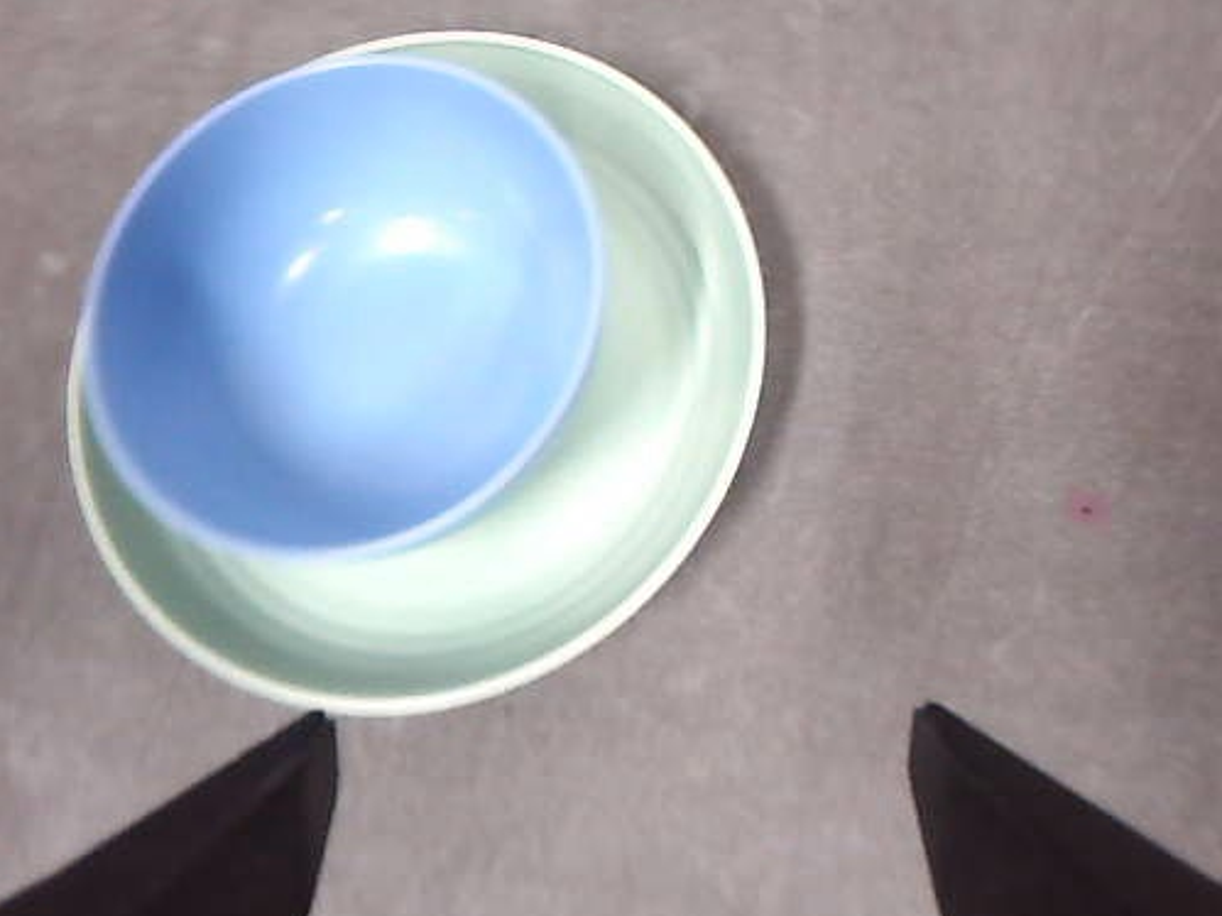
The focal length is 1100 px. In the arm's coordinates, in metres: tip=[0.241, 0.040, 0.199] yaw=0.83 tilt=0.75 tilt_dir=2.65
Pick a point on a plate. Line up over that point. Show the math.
Plate: pixel (628, 510)
Spot straight below the gripper: (766, 824)
Gap right in the image ≈ -0.035 m
Gap up in the image ≈ 0.082 m
Image right, in the arm's axes = (cos(yaw), sin(yaw)) = (cos(0.83), sin(0.83)) = (0.675, 0.738)
Image up, in the arm's axes = (-sin(yaw), cos(yaw)) = (-0.738, 0.675)
Move = gap right · image right + gap up · image up = -0.035 · (0.675, 0.738) + 0.082 · (-0.738, 0.675) = (-0.084, 0.030) m
Goal = tip + move = (0.241, 0.040) + (-0.084, 0.030) = (0.157, 0.070) m
Length of the move = √((-0.084)² + 0.030²) = 0.089 m
Already lined up (within 0.02 m)? 0.089 ≥ 0.02, so no
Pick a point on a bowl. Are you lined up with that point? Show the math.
Bowl: pixel (346, 300)
Spot straight below the gripper: (766, 824)
Gap right in the image ≈ -0.124 m
Gap up in the image ≈ 0.155 m
Image right, in the arm's axes = (cos(yaw), sin(yaw)) = (cos(0.83), sin(0.83)) = (0.675, 0.738)
Image up, in the arm's axes = (-sin(yaw), cos(yaw)) = (-0.738, 0.675)
Move = gap right · image right + gap up · image up = -0.124 · (0.675, 0.738) + 0.155 · (-0.738, 0.675) = (-0.198, 0.013) m
Goal = tip + move = (0.241, 0.040) + (-0.198, 0.013) = (0.043, 0.053) m
Length of the move = √((-0.198)² + 0.013²) = 0.198 m
Lined up (within 0.02 m)? 0.198 ≥ 0.02, so no
